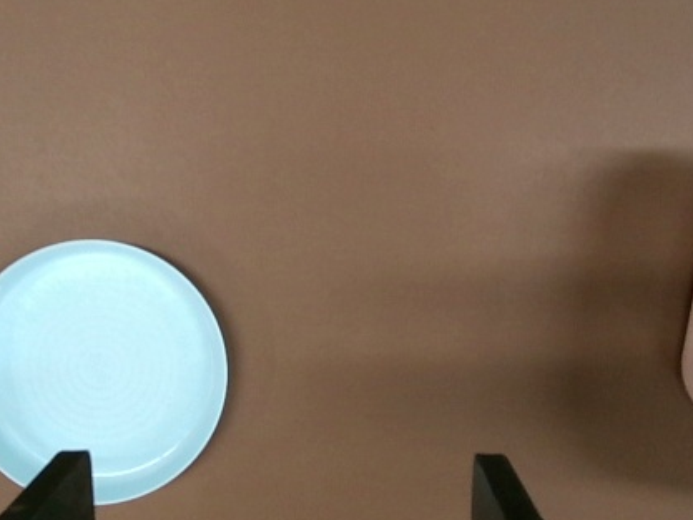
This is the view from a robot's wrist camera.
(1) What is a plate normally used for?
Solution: Serving or holding food.
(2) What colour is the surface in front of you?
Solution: The surface is brown.
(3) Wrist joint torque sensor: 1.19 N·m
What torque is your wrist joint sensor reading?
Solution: 1.19 N·m.
(4) Quick one: depth of the blue plate @ (x=93, y=371), in centimeters?
Solution: 45.5 centimeters.
(5) Distance of the surface at (x=102, y=103) from the lens, in centimeters?
Solution: 44.9 centimeters.
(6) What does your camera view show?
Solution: A round light blue plate sits on a plain brown surface, with two dark gripper fingers at the bottom edge and part of a pale pinkish object at the right edge.
